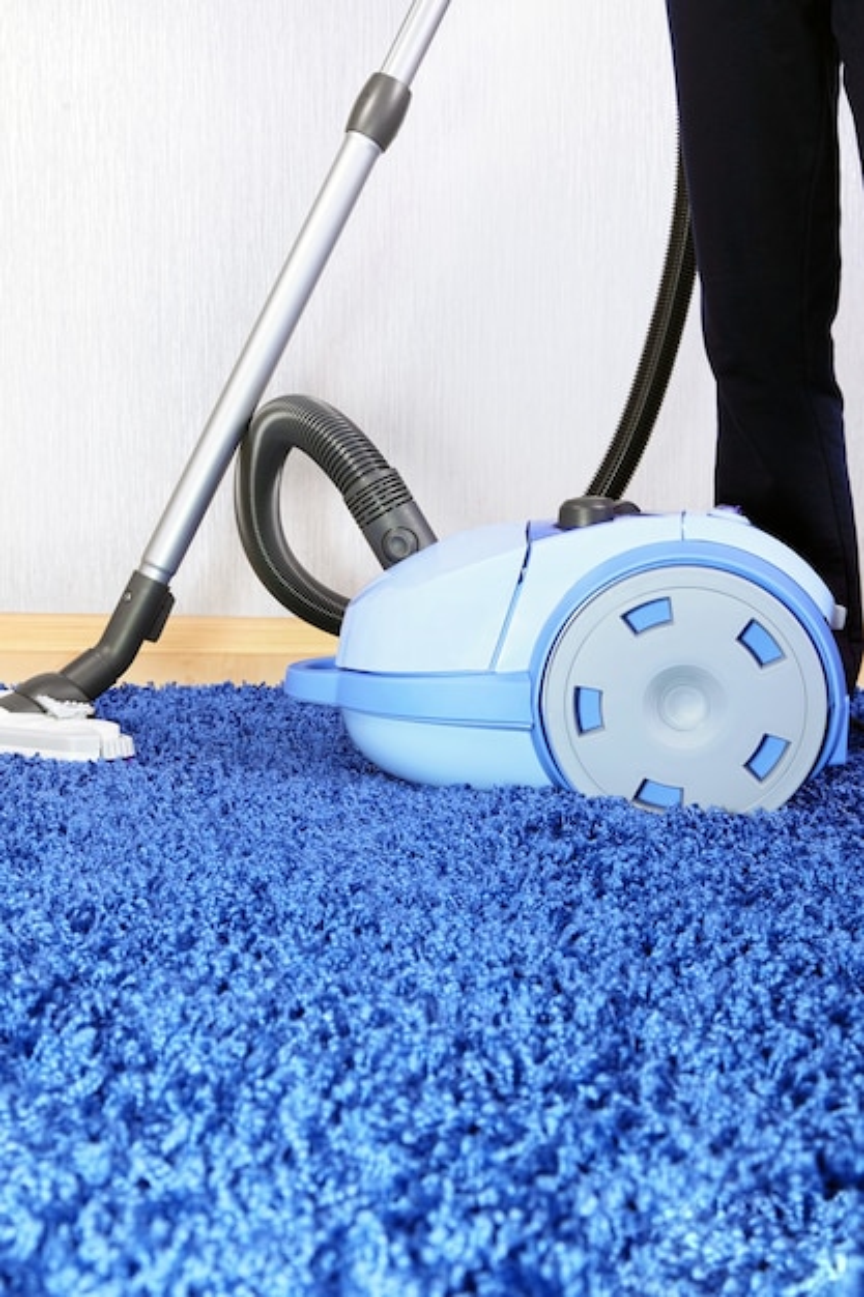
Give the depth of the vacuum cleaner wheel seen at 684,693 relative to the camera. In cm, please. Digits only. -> 148.6
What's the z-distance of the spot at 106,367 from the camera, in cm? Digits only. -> 220.8
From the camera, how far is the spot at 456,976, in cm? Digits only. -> 116.1
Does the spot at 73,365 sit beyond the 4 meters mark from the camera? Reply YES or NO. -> NO
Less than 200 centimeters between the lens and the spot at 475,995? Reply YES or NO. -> YES
